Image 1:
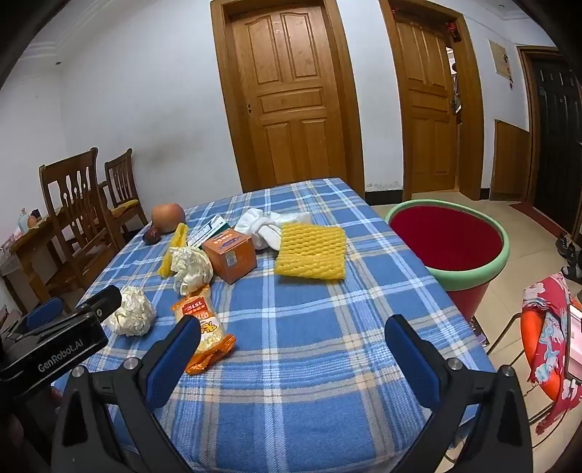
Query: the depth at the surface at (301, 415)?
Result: The estimated depth of the surface at (301, 415) from the camera is 121 millimeters.
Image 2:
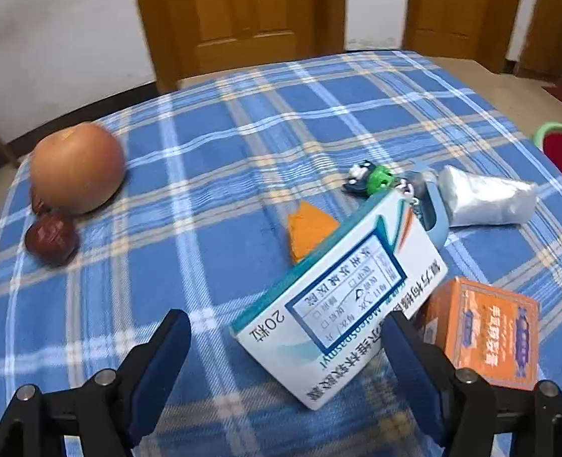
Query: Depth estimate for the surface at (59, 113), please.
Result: The surface at (59, 113) lies at roughly 1258 millimeters from the camera.
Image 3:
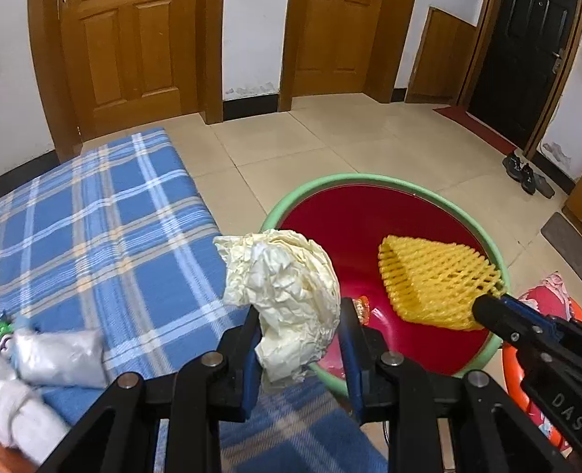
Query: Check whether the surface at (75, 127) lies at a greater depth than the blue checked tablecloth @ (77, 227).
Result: Yes
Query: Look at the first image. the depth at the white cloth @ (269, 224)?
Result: The image puts the white cloth @ (269, 224) at a depth of 297 millimeters.
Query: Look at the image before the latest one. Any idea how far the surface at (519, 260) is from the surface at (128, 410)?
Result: Measured in 3D, the distance from the surface at (519, 260) to the surface at (128, 410) is 219 millimeters.
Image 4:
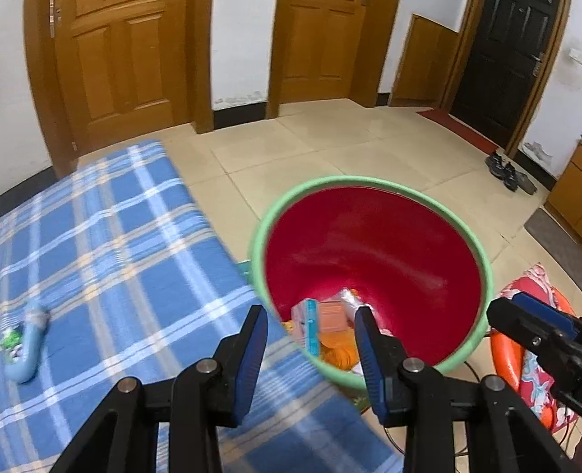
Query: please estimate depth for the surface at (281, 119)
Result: The z-distance from the camera to the surface at (281, 119) is 1687 millimeters.
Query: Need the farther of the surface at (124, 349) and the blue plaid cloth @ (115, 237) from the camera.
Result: Of the surface at (124, 349) and the blue plaid cloth @ (115, 237), the more distant from the viewpoint is the blue plaid cloth @ (115, 237).
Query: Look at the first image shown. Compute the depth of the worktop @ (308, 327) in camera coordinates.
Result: The image puts the worktop @ (308, 327) at a depth of 188 millimeters.
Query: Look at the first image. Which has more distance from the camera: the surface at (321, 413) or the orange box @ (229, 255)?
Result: Depth comparison of the orange box @ (229, 255) and the surface at (321, 413): the farther is the orange box @ (229, 255).
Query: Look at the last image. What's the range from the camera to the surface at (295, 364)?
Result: The surface at (295, 364) lies at roughly 159 millimeters from the camera.
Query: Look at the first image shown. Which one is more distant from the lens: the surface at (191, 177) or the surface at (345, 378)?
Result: Comparing the surface at (345, 378) and the surface at (191, 177), the more distant object is the surface at (191, 177).
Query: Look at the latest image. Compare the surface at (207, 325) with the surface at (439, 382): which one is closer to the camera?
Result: Comparing the surface at (207, 325) and the surface at (439, 382), the smaller distance from the camera belongs to the surface at (439, 382).
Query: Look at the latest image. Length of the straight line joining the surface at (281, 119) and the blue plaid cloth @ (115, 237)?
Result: A string stretched from the surface at (281, 119) to the blue plaid cloth @ (115, 237) would measure 1654 millimeters.
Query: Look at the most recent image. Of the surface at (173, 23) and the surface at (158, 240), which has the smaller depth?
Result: In the depth comparison of the surface at (173, 23) and the surface at (158, 240), the closer one is the surface at (158, 240).
